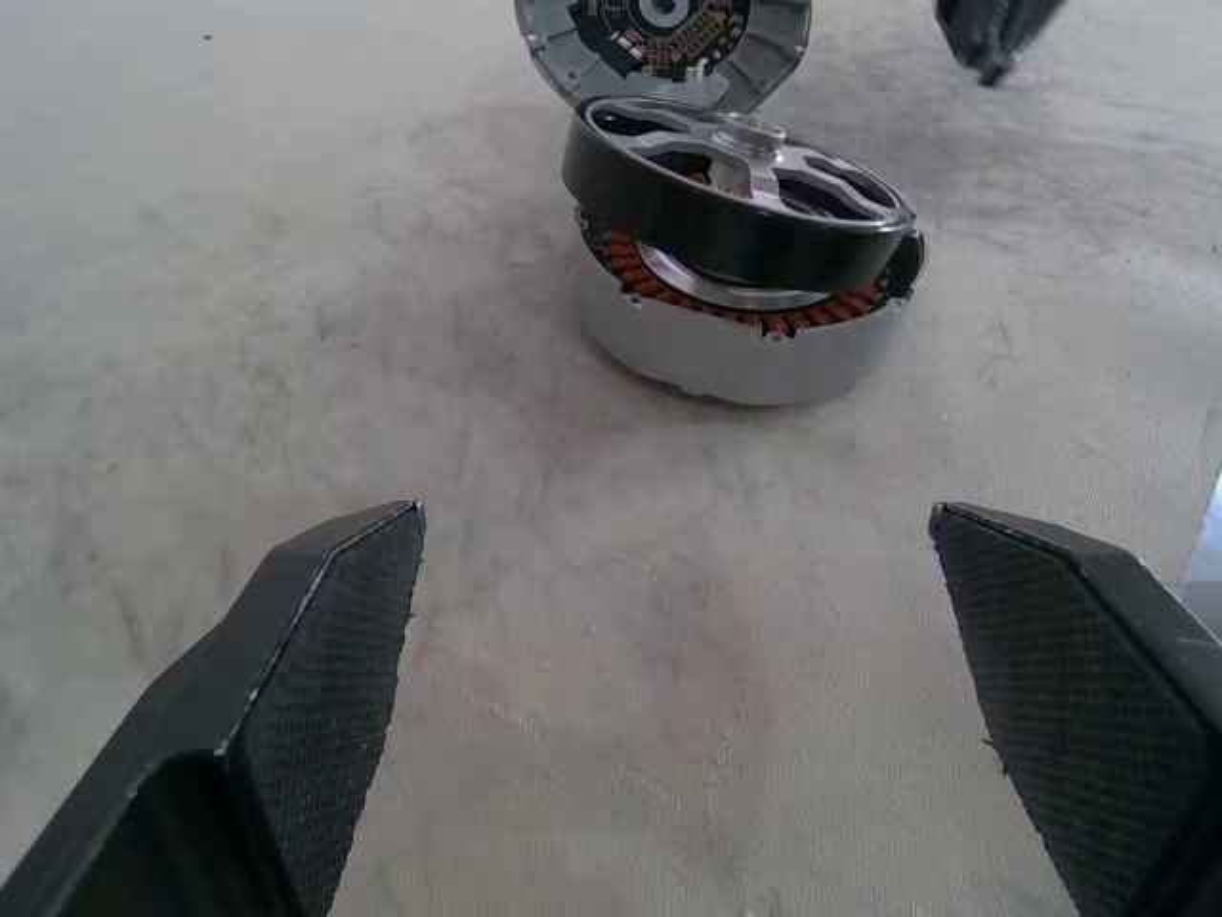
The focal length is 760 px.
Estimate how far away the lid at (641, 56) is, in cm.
21.9
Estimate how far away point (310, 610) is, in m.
0.069
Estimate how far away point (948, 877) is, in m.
0.119
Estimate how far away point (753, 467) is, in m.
0.177
